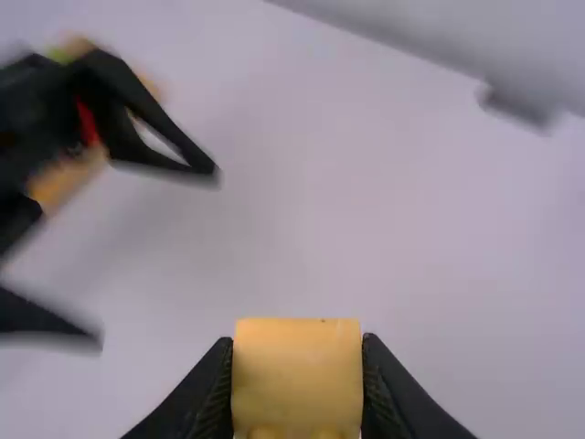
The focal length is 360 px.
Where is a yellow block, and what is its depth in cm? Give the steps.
Pixel: (297, 388)
Edges: (232, 378), (362, 378)
Size in pixels = 362 − 232 = 130 px
Physical size ≈ 3.1 cm
Distance = focal length × physical size ÷ size in pixels = 360 × 3.1 ÷ 130 = 8.6 cm
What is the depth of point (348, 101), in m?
0.398
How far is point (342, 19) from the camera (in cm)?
46.6
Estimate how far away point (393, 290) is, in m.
0.291
